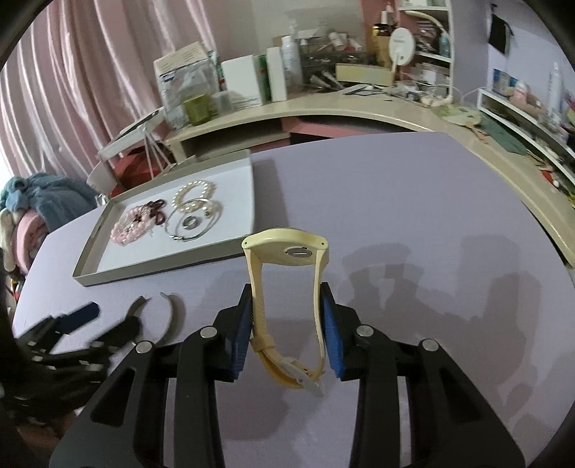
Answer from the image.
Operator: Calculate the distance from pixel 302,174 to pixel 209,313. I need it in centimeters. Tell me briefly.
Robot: Going straight from pixel 302,174 to pixel 209,313 covers 22.0 centimeters.
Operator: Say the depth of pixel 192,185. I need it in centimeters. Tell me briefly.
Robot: Seen from the camera, pixel 192,185 lies at a depth of 33.3 centimeters.
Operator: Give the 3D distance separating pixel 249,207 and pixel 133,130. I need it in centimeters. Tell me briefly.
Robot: Taking depth into account, pixel 249,207 and pixel 133,130 are 64.2 centimeters apart.
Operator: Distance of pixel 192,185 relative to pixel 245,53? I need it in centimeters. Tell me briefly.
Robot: In the real scene, pixel 245,53 and pixel 192,185 are separated by 84.0 centimeters, point to point.
